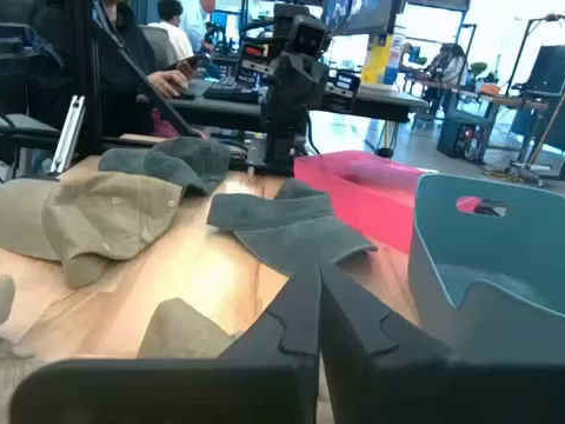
Q: does the spot at pixel (91, 73) sit closer to the lens than the spot at pixel (499, 372) does
True or false?
A: False.
Q: If you stretched a string from the spot at pixel (391, 256) straight to the spot at pixel (91, 73), how long would it be? Measure in metres. Reply in plain English.
A: My estimate is 0.593m.
Q: How far is the spot at pixel (499, 372) from the spot at pixel (75, 38)? Measure in metres. Reply in plain English.
A: approx 0.773m
Q: Camera-wise, the spot at pixel (391, 256) or the spot at pixel (57, 80), which is closer? Reply in plain English.
A: The spot at pixel (391, 256) is closer to the camera.
Q: Report the depth value at the spot at pixel (486, 28). Measure in metres. Reply in plain English.
A: 4.374m, roughly.
